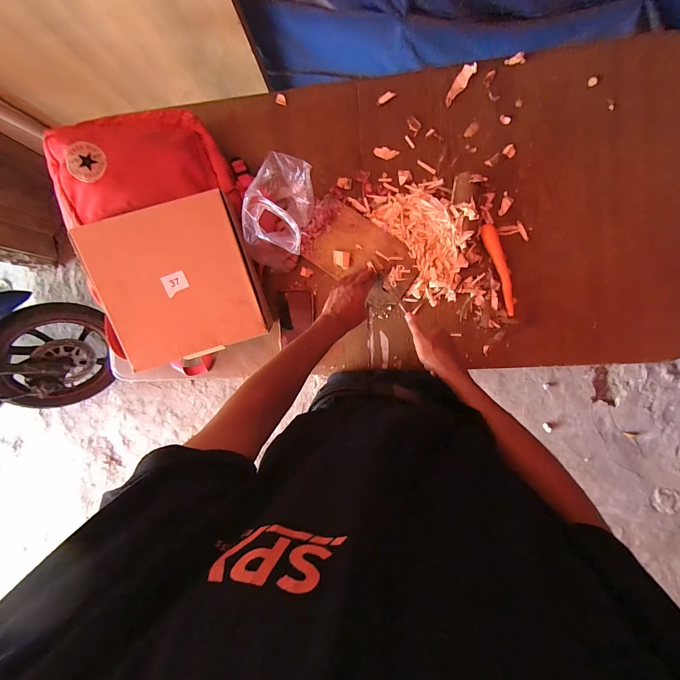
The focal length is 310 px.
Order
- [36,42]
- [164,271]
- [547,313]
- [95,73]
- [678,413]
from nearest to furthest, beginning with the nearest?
1. [164,271]
2. [547,313]
3. [36,42]
4. [95,73]
5. [678,413]

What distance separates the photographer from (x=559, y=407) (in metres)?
1.35

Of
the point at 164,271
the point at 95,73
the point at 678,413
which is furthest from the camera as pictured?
the point at 678,413

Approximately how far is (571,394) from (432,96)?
1.31 metres

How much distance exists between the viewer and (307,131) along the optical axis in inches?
26.38

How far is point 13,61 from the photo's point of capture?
2.926 ft

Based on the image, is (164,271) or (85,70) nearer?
(164,271)

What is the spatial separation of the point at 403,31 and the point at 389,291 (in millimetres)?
746

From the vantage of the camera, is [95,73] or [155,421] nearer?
[95,73]

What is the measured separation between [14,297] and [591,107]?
184.0cm

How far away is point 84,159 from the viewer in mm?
554

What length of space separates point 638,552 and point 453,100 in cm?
194.3

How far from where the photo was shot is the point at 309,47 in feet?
2.94

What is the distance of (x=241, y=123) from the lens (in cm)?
69.9

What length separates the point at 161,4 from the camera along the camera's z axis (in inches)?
28.50

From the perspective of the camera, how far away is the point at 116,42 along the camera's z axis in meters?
0.83

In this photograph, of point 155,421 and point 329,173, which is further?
point 155,421

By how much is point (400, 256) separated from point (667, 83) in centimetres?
56.8

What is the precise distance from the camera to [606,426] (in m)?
1.34

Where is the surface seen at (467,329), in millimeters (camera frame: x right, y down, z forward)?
(265, -22, 651)

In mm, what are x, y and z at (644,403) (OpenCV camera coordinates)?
(1301, 272, 1328)

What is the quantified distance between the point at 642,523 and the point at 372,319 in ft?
5.40

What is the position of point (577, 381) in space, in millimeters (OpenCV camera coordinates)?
(1021, 176, 1342)
